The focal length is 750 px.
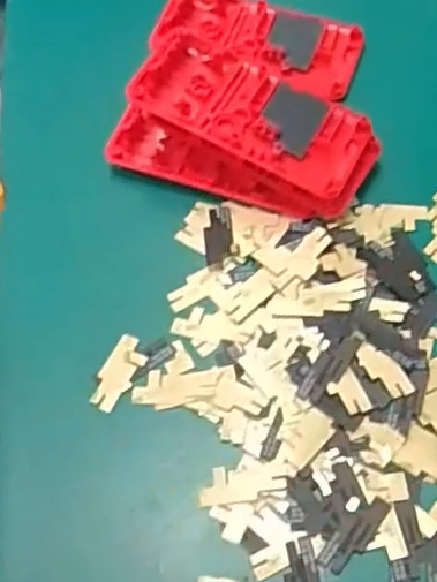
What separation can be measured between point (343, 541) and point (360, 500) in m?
0.020

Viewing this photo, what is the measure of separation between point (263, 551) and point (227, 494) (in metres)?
0.031

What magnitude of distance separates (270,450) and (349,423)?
0.040m

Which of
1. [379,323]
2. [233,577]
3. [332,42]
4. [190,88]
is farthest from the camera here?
[332,42]

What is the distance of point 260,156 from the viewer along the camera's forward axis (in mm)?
402

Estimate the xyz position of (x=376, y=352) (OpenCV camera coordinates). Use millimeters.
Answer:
(78, 31, 366)

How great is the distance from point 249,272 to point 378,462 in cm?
12.3

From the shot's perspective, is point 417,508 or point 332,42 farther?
point 332,42

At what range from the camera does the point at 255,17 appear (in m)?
0.488

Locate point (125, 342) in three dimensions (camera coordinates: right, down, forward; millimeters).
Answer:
(-45, 27, 382)

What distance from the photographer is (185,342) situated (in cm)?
38.3

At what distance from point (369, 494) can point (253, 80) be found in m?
0.233

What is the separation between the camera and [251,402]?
35.8 centimetres

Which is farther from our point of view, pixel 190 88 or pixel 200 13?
pixel 200 13

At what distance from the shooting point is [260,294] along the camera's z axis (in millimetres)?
391

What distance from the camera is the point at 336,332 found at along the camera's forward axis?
375mm

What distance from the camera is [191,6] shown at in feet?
1.631

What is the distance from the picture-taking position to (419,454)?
338 mm

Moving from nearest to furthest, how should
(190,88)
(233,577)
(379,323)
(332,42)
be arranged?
1. (233,577)
2. (379,323)
3. (190,88)
4. (332,42)

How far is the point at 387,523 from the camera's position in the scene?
12.66 inches

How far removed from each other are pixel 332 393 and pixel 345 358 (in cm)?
2.0

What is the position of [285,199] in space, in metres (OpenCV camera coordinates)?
(0.037, -0.048, 0.416)

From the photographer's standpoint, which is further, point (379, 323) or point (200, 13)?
point (200, 13)
